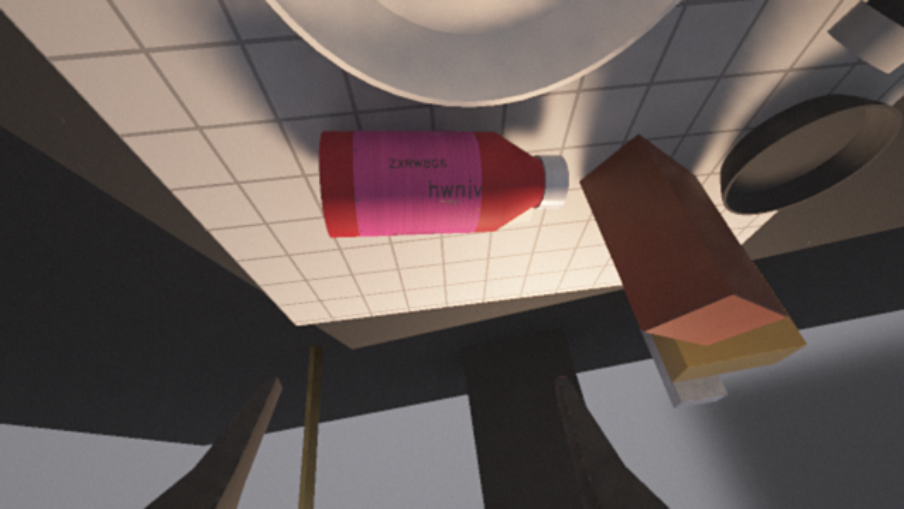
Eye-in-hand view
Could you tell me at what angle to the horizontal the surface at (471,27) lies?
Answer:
1 degree
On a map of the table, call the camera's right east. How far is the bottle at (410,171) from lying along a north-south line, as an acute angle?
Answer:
79 degrees
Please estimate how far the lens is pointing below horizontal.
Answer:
33 degrees
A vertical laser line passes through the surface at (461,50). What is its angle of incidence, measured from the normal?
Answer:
32 degrees
